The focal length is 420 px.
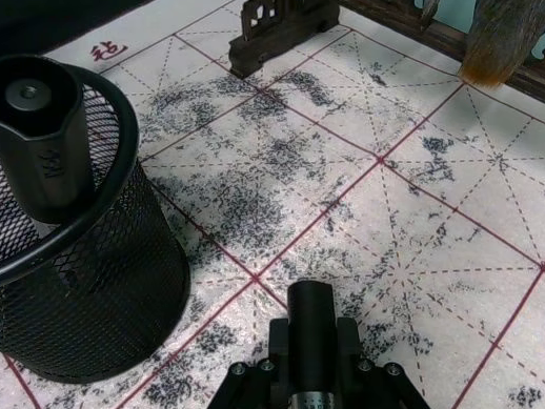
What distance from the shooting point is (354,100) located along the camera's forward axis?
0.883 ft

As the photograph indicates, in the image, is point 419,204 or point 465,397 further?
point 419,204

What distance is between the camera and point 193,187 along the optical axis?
233 millimetres

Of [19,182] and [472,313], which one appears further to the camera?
[472,313]

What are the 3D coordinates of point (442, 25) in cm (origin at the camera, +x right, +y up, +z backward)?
(8.9, 9.4, -21.1)

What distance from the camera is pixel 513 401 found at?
162mm

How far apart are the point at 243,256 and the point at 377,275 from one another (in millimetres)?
66

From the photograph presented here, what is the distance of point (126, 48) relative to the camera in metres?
0.31

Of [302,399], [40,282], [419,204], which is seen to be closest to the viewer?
[40,282]

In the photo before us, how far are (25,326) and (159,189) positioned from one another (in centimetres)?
11.4

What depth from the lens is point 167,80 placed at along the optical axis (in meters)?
0.29

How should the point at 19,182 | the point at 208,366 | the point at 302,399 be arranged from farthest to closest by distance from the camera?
the point at 208,366, the point at 302,399, the point at 19,182

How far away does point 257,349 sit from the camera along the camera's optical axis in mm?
180

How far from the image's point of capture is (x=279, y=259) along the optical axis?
0.20 m

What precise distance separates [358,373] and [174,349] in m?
0.09

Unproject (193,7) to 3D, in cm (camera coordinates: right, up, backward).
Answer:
(-6.5, 16.2, -34.2)

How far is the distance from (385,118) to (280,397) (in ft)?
0.60

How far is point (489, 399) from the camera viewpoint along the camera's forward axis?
16.4 centimetres

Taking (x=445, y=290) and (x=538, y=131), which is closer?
(x=445, y=290)

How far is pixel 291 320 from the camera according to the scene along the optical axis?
15.5 cm

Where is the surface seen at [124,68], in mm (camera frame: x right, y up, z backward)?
(-105, 97, -300)

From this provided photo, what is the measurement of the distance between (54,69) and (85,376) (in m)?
0.14

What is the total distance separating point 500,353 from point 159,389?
0.476ft
